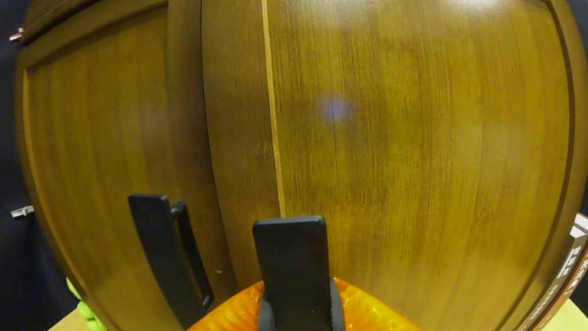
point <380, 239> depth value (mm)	159
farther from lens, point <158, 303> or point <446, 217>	point <158, 303>
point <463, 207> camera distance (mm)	148
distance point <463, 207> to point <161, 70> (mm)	220
